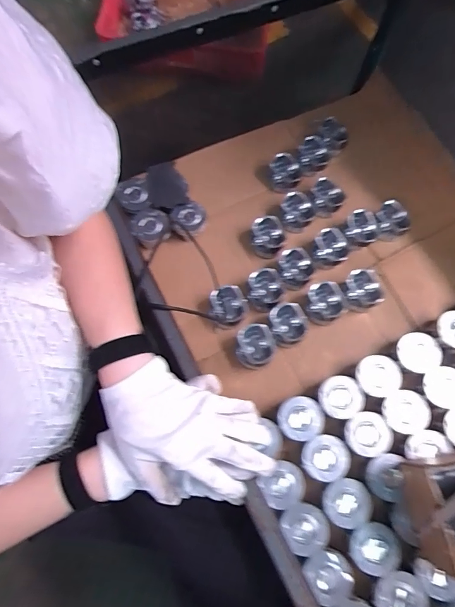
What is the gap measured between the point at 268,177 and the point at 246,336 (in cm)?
38.0

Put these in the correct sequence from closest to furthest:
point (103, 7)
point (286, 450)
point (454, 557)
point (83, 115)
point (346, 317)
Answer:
point (83, 115), point (454, 557), point (286, 450), point (346, 317), point (103, 7)

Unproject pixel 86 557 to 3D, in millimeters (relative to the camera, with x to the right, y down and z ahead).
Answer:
(-343, 619, 917)

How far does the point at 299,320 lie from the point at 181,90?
1.156 metres

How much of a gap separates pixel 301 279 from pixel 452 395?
350 millimetres

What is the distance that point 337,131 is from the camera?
0.896 meters

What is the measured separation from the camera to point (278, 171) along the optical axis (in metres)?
0.848

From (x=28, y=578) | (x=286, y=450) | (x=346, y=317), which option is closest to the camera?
(x=286, y=450)

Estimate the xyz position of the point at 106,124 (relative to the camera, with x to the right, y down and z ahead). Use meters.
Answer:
(-0.104, -0.153, 0.322)

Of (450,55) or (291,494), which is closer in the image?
(291,494)

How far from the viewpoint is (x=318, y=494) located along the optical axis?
0.663m

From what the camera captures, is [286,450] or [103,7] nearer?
[286,450]

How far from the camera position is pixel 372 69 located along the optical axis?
2.994ft

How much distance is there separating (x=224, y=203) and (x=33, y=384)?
2.102 ft

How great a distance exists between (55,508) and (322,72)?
1.549 m

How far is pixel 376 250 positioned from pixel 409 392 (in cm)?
32.2

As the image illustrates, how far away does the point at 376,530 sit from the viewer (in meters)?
0.623

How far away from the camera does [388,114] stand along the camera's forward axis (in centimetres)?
90.6

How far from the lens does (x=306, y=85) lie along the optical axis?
140.8cm

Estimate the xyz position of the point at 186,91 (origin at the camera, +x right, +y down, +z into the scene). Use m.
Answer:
(-0.159, -0.816, 1.447)

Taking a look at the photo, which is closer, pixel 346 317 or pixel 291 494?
pixel 291 494

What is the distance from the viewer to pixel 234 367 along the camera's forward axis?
0.727 metres

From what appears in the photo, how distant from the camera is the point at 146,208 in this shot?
0.782 m
